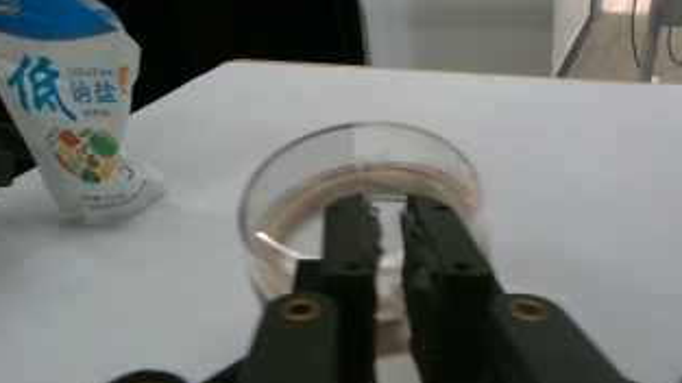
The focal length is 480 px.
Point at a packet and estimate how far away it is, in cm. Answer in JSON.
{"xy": [59, 48], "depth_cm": 30.1}
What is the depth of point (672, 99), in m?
0.360
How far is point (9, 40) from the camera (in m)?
0.297
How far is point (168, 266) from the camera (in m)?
0.311
